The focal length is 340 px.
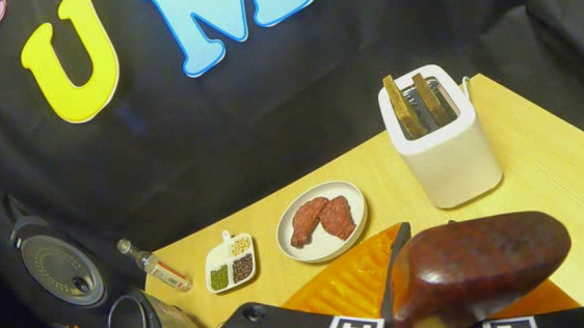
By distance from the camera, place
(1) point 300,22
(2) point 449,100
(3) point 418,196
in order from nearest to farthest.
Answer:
(2) point 449,100 → (3) point 418,196 → (1) point 300,22

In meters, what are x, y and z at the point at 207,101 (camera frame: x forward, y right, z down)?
(0.760, -0.207, -0.150)

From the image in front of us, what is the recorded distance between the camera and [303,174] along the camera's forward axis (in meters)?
0.87

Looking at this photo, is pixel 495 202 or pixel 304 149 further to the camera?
pixel 304 149

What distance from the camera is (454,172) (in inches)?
16.18

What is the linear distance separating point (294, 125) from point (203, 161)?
10.28 inches

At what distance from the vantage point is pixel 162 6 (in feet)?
2.10

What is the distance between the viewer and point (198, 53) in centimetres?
70.2

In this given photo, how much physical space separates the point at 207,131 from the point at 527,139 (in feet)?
2.26

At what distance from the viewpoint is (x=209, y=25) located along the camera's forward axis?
676mm

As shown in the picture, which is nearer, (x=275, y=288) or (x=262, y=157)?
(x=275, y=288)

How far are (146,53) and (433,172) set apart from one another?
2.206ft

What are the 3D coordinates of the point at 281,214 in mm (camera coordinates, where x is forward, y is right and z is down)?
(733, -30, 125)

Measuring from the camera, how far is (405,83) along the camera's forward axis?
1.716 feet

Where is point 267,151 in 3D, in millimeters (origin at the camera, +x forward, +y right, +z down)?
(829, -61, -34)

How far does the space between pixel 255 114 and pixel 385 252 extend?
0.69 meters

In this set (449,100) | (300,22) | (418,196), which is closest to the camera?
(449,100)

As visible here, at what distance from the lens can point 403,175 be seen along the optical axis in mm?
586

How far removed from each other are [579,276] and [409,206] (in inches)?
11.98

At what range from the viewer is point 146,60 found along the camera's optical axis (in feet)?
2.29

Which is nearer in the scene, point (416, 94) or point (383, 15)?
point (416, 94)

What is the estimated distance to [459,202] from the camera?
450mm

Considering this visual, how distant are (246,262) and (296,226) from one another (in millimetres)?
146
